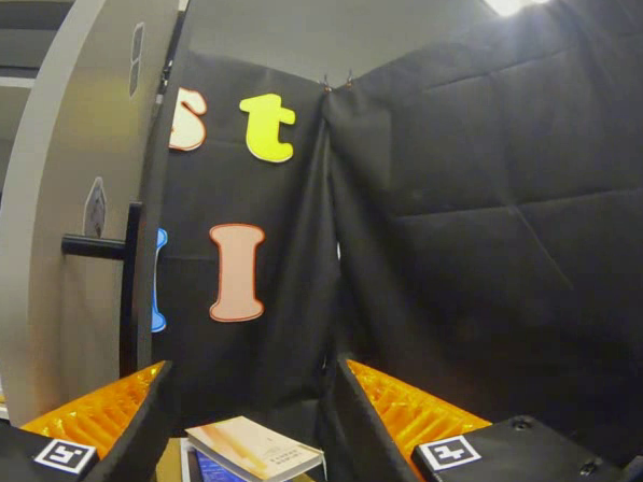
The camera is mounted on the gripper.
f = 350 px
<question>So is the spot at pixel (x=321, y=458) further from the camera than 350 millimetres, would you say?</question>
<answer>Yep.</answer>
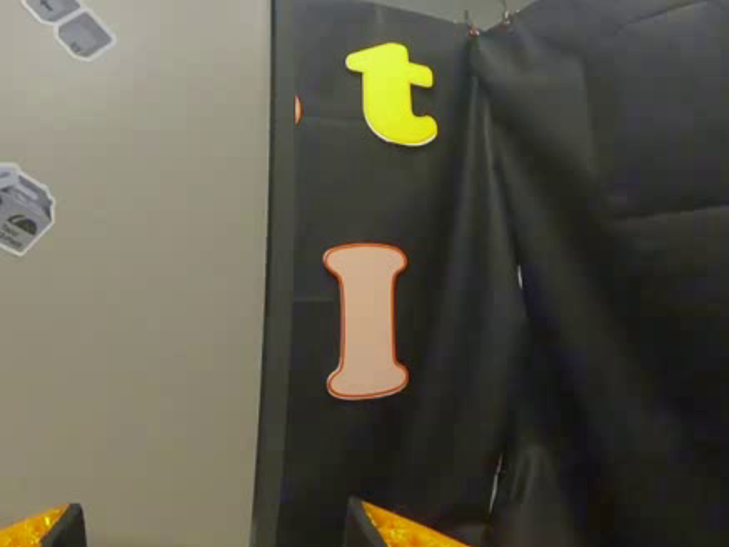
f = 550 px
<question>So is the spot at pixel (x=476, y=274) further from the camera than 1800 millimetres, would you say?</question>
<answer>Nope.</answer>
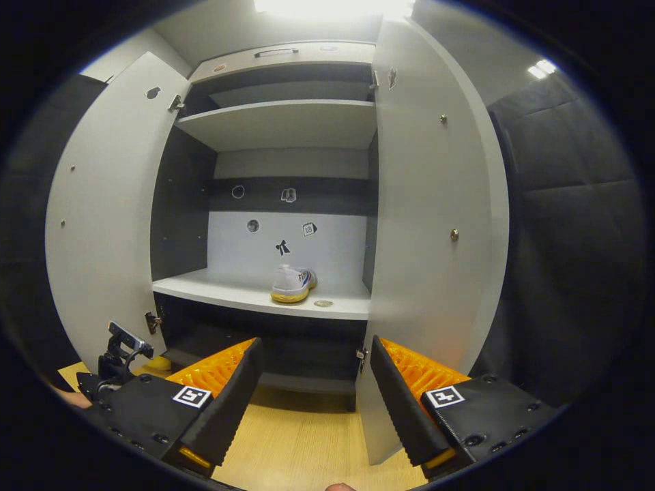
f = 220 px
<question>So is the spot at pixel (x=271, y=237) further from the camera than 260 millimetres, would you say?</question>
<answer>Yep.</answer>
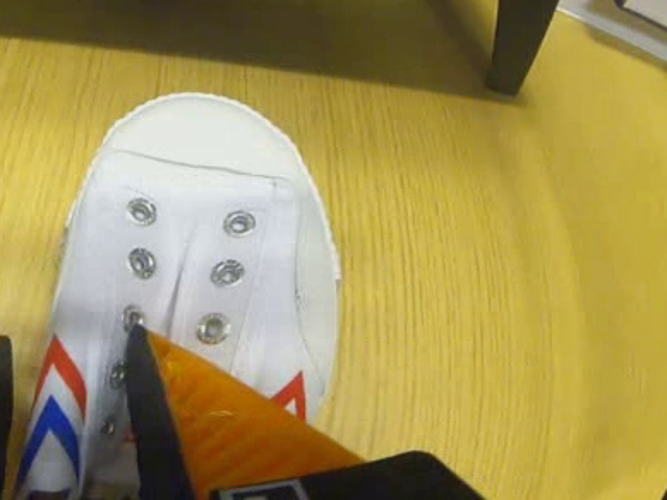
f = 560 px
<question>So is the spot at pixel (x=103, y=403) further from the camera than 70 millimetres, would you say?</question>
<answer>Yep.</answer>
